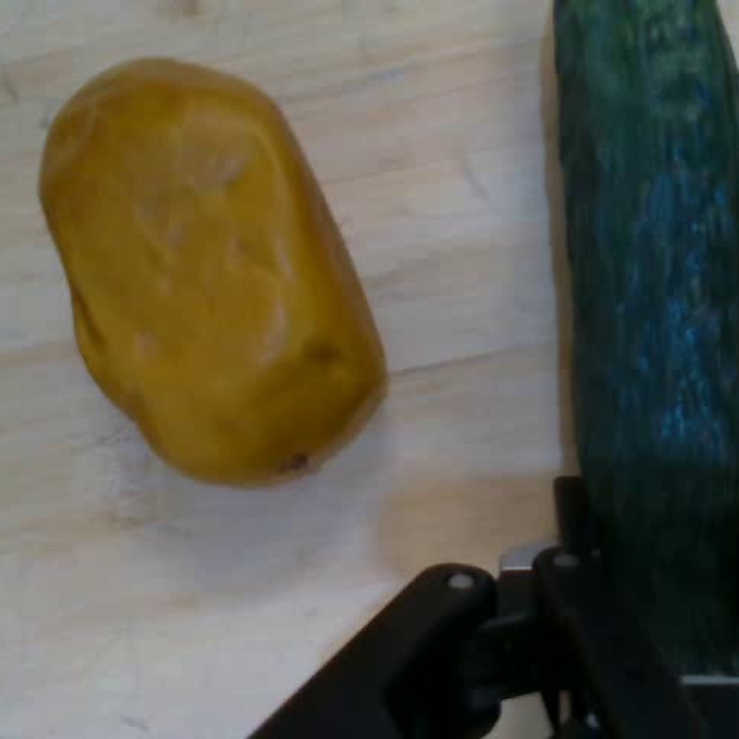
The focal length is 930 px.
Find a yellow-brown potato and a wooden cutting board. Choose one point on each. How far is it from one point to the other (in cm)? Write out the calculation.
Yellow-brown potato: pixel (220, 311), depth ≈ 17.8 cm
Wooden cutting board: pixel (170, 604), depth ≈ 23.0 cm
Offset in the image plane ≈ 7.4 cm
Depth offset = 23.0 - 17.8 = 5.2 cm
Total distance = √(offset in the image plane² + depth offset²) = √(7.4² + 5.2²) = 9.0 cm
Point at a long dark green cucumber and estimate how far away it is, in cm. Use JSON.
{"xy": [655, 154], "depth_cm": 16.9}
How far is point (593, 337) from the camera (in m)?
0.18
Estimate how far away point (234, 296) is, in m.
0.18
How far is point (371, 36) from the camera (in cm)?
23.2
